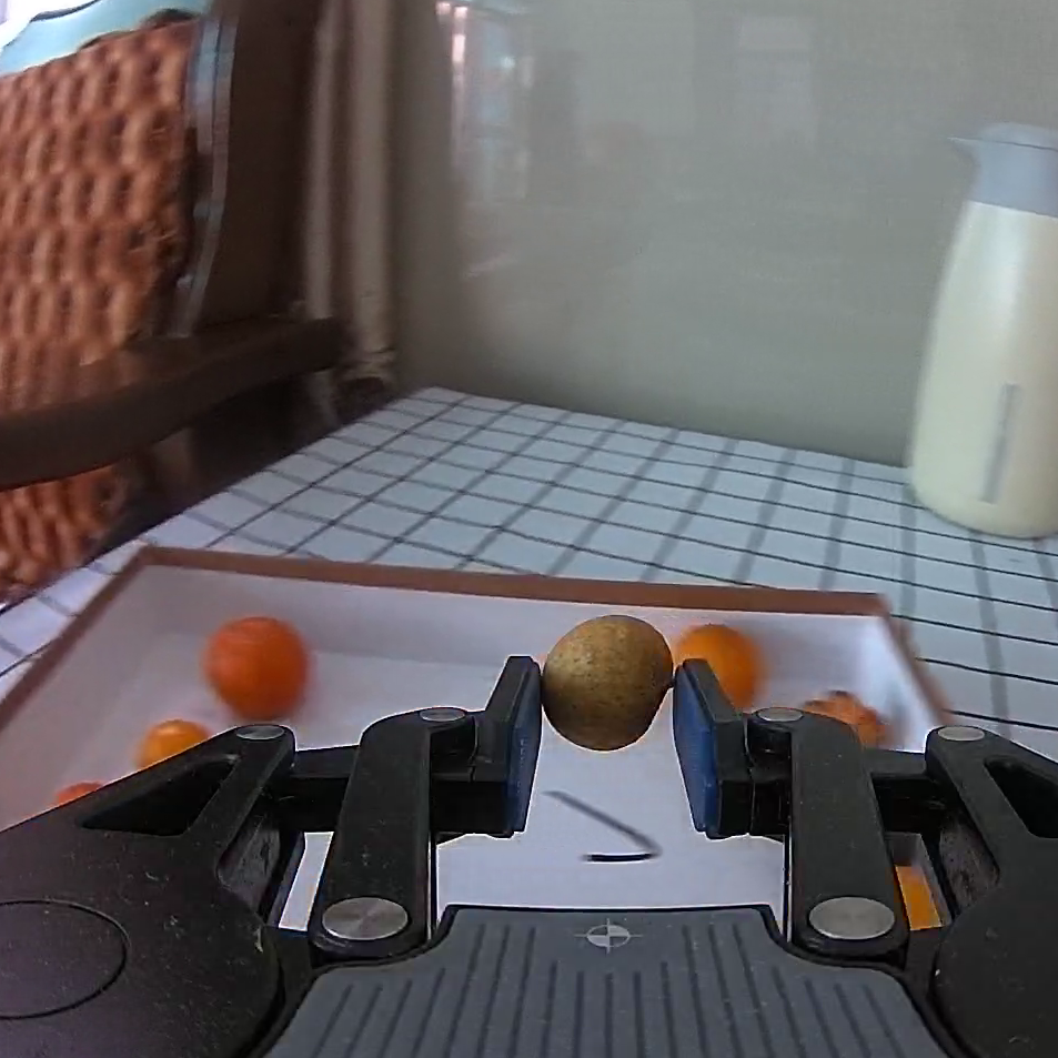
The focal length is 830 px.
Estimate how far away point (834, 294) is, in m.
0.651
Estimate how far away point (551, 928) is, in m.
0.060
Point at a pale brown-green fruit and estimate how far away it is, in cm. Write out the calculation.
Position in the image: (606, 676)
Edge pixels: (573, 742), (635, 619)
Apparent size = √((635 − 573)² + (742 − 619)²) = 138 px
Real size ≈ 2.5 cm
Depth = focal length × real size ÷ apparent size = 830 × 2.5 ÷ 138 = 15.0 cm
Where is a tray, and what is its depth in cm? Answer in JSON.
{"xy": [396, 642], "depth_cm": 34.9}
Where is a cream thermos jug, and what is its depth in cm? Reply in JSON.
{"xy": [1013, 386], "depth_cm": 49.0}
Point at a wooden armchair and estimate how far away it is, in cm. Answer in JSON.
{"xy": [20, 281], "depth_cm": 64.4}
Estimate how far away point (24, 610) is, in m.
0.353
